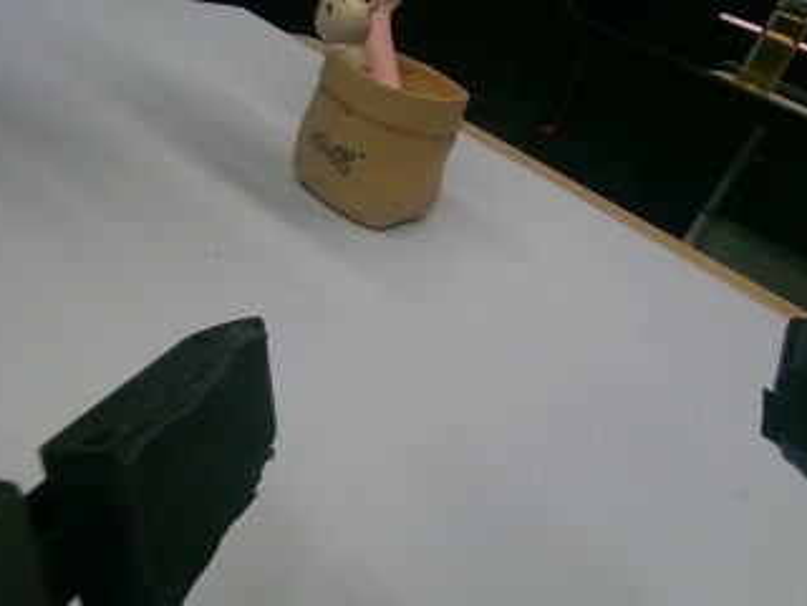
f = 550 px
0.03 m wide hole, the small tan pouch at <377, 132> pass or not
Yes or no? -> no
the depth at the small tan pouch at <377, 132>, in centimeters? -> 27 cm
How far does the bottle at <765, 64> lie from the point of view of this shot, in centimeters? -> 111 cm
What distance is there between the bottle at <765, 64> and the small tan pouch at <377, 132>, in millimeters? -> 1133 mm
